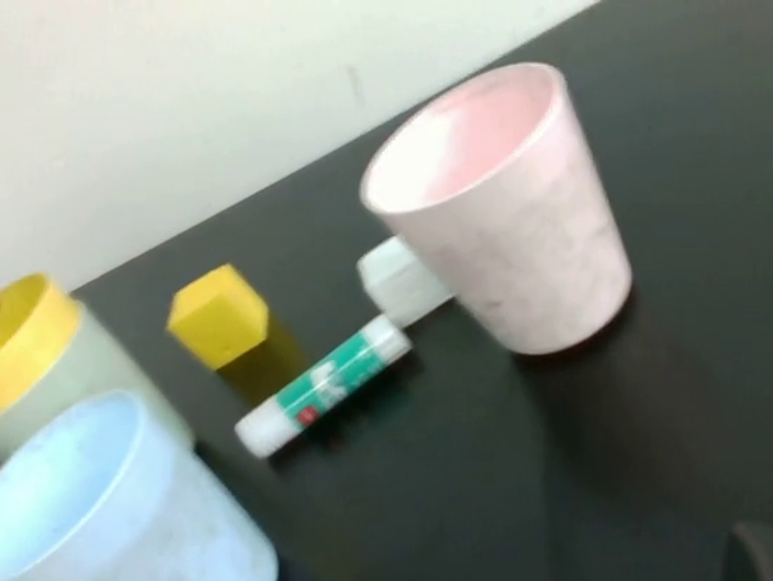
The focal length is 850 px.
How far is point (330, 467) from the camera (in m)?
0.313
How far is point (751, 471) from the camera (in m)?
0.215
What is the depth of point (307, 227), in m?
0.492
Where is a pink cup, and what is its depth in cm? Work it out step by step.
Pixel: (499, 211)
Opposite edges: (444, 283), (586, 145)
Size in the image = sqrt((586 - 444)**2 + (283 - 145)**2) = 198 px
Physical size ~ 6.0 cm
Distance = focal length * physical size / size in the image = 850 * 6.0 / 198 = 25.8 cm
